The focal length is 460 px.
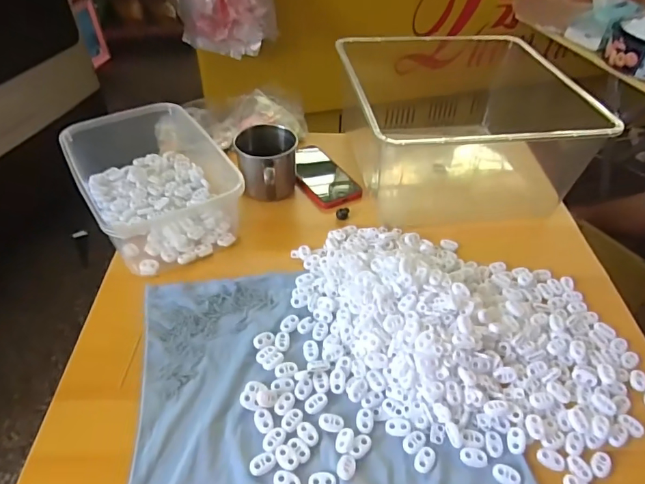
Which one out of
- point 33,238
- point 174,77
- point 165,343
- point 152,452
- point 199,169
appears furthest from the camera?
point 174,77

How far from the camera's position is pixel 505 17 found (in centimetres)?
125.6

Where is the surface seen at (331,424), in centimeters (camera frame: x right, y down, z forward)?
(0.8, 16.2, 41.1)

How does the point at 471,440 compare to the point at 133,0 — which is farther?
the point at 133,0

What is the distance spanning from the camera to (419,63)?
1.288m

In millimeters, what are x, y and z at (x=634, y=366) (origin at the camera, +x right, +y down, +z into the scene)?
(312, 125, 463)

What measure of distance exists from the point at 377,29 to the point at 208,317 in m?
1.090

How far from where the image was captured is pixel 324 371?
445 mm

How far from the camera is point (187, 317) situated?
491mm

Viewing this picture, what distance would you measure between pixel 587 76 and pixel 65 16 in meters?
1.400

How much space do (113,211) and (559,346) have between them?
54.4 centimetres

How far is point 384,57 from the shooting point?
4.208 feet

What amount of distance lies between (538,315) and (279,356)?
0.280 m

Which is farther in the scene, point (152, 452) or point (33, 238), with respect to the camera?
point (33, 238)

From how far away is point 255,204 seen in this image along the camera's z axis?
2.109 ft

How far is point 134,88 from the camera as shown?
233.3 centimetres

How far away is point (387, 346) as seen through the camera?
45.1 centimetres

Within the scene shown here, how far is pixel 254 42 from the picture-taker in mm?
1052

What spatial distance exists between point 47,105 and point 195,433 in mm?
1088

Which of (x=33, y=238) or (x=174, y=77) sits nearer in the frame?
(x=33, y=238)

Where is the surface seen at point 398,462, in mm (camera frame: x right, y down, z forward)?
(65, 187, 392)

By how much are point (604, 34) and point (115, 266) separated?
113.1cm

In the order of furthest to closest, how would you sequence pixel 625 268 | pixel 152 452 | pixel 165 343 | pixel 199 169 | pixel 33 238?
pixel 33 238
pixel 625 268
pixel 199 169
pixel 165 343
pixel 152 452
